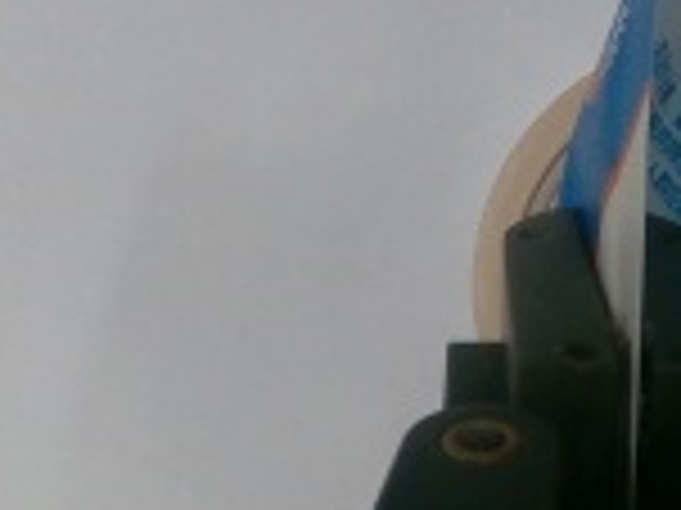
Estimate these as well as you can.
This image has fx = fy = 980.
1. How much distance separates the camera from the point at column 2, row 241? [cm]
28.2 centimetres
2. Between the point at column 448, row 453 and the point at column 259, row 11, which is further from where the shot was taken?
the point at column 259, row 11
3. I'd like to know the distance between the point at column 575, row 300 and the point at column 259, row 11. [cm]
18.6 centimetres
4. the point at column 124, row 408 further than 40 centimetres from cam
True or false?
false
